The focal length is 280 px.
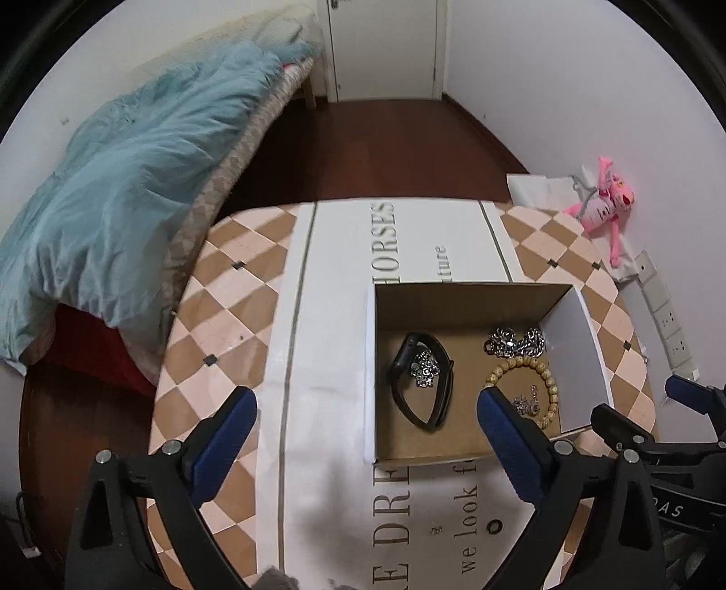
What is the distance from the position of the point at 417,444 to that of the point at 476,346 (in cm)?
10.2

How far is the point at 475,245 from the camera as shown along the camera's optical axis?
303 millimetres

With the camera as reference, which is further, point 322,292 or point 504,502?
point 322,292

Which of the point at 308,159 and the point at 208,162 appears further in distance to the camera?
the point at 308,159

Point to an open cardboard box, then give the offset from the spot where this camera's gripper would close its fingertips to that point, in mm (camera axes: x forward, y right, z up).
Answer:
[472,302], offset (80, 86, 40)

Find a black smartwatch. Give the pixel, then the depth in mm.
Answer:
(424, 381), 222 mm

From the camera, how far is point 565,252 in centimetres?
29.6

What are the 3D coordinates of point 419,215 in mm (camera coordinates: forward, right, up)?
(331, 68, 117)

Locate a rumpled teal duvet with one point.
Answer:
(132, 191)

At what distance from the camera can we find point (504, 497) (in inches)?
6.57

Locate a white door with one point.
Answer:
[384, 46]

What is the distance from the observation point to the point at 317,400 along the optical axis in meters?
0.220

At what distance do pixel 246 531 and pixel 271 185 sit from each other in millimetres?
1281

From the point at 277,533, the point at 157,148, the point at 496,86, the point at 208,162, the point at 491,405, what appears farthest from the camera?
the point at 496,86

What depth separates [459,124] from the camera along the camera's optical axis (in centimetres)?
149.8

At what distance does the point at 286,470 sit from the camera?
189 millimetres

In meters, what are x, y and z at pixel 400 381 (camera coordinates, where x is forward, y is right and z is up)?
(0.224, 0.030, -0.061)

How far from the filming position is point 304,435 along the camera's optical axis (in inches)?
8.07

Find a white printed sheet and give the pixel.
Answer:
(327, 291)

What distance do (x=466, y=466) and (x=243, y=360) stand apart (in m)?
0.216

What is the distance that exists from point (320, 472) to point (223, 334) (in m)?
0.162

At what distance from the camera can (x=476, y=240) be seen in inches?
12.11
